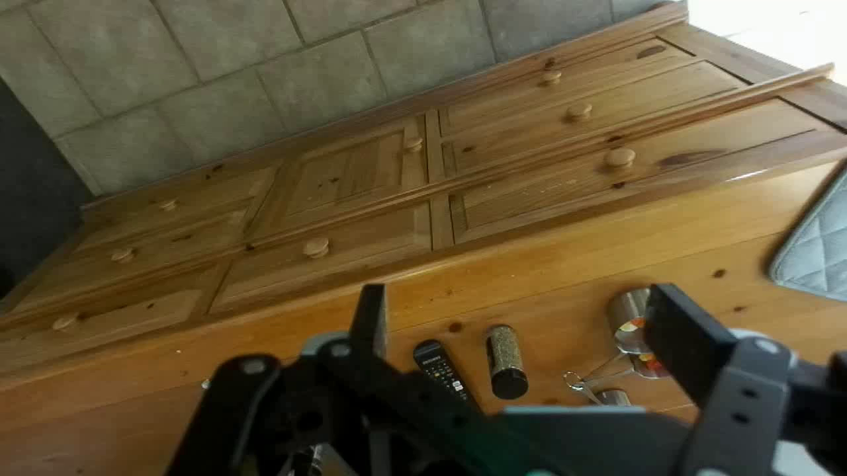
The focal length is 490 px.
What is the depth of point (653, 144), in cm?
73.4
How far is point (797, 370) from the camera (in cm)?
11.4
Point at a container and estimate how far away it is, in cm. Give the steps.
Position in the image: (507, 362)
Opposite edges: (488, 364), (522, 359)
Span in the image = sqrt((522 - 488)^2 + (364 - 359)^2) = 34 px
Physical span ≈ 4.1 cm
Depth = focal length * physical span / span in the image = 490 * 4.1 / 34 = 59.1 cm
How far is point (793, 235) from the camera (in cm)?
55.7
